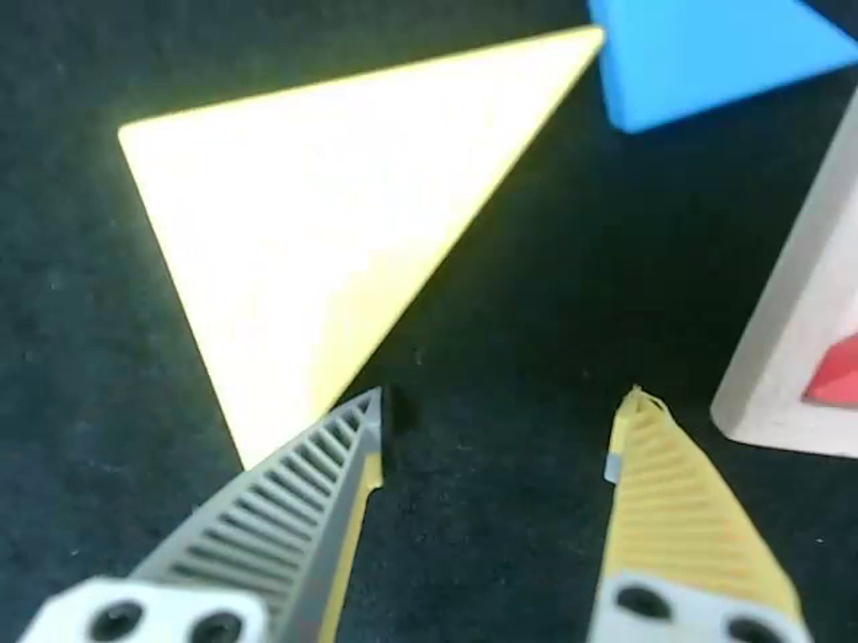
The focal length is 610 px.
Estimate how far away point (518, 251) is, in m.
0.106
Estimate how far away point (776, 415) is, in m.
0.118
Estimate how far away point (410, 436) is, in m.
0.123
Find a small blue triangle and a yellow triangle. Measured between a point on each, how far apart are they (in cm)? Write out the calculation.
Small blue triangle: pixel (680, 59), depth ~ 9.1 cm
Yellow triangle: pixel (309, 206), depth ~ 10.2 cm
Difference across the image ~ 6.0 cm
Depth difference = 10.2 - 9.1 = 1.1 cm
Straight-line distance = sqrt(difference across the image**2 + depth difference**2) = sqrt(6.0**2 + 1.1**2) = 6.1 cm
